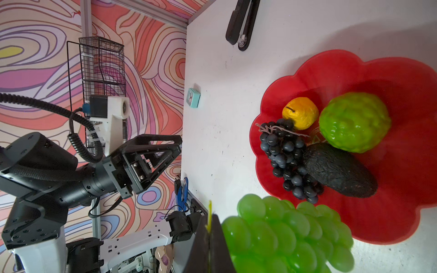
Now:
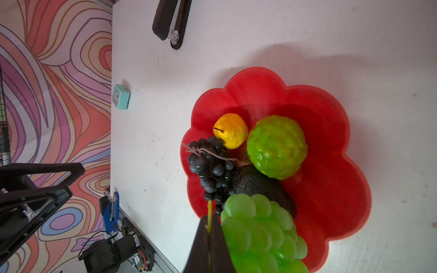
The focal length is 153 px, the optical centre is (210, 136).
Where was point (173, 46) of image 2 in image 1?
[240, 48]
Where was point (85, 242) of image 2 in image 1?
[162, 216]
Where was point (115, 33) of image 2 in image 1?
[188, 48]
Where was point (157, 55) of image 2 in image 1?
[225, 58]
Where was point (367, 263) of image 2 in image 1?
out of view
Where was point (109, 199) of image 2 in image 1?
[181, 182]
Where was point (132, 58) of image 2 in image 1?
[202, 65]
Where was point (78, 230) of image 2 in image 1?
[158, 205]
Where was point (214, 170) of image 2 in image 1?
[285, 146]
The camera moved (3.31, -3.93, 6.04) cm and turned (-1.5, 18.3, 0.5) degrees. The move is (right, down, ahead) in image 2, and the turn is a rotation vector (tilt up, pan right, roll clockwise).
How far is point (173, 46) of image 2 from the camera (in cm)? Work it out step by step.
Match in image 1: (240, 48)
Lens distortion: small, but non-square pixels can throw off triangulation
Depth by eye ≈ 35.6 cm
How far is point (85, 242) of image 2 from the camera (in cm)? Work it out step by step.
Match in image 1: (162, 216)
Lens distortion: small, but non-square pixels can throw off triangulation
Depth by eye ≈ 69.1 cm
